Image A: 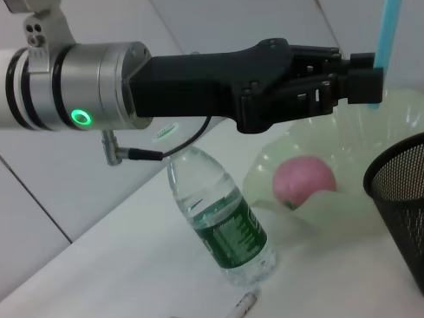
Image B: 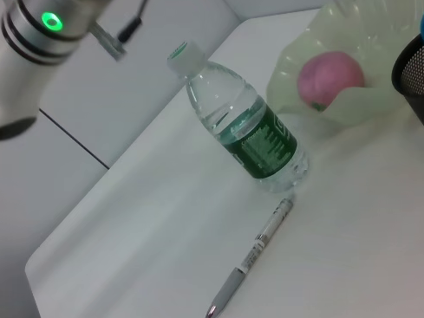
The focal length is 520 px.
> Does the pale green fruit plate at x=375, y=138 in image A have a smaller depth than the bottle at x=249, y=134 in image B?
No
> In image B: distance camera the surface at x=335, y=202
~47.9 centimeters
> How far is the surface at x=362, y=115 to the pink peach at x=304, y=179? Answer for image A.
~14.0 centimeters
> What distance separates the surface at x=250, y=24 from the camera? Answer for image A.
~78.3 centimeters
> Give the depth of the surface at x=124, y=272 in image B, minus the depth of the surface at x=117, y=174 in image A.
-32.6 centimeters
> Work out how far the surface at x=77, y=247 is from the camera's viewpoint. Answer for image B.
~79.2 centimeters
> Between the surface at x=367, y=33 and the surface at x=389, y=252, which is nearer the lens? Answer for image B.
The surface at x=389, y=252
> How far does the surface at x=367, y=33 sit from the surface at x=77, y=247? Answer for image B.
~50.6 centimeters
